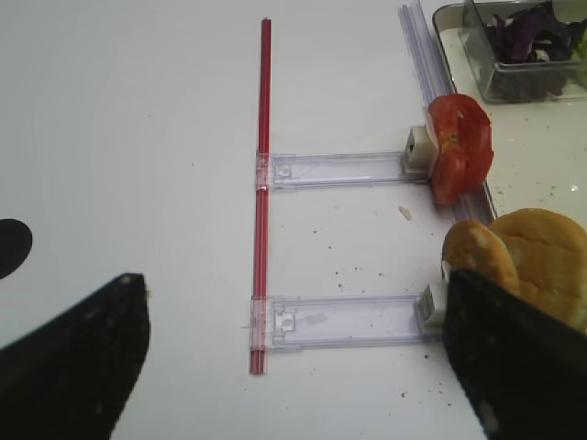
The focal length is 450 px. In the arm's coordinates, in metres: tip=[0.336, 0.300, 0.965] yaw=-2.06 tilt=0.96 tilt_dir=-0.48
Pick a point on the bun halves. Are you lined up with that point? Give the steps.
Bun halves: at (541, 248)
Where the gripper would land if lowered straight down: (297, 418)
Error right in the picture ≈ 0.146 m
Error up in the picture ≈ 0.079 m
Picture right, in the arm's axes = (cos(yaw), sin(yaw)) = (cos(-2.06), sin(-2.06)) = (-0.470, -0.883)
Picture up, in the arm's axes = (-sin(yaw), cos(yaw)) = (0.883, -0.470)
Move = error right × picture right + error up × picture up = 0.146 × (-0.470, -0.883) + 0.079 × (0.883, -0.470) = (0.001, -0.166) m
New position = tip + move = (0.336, 0.300) + (0.001, -0.166) = (0.337, 0.134) m
Length of the move = √(0.001² + (-0.166)²) = 0.166 m
Lined up (within 0.02 m)? 0.166 ≥ 0.02, so no
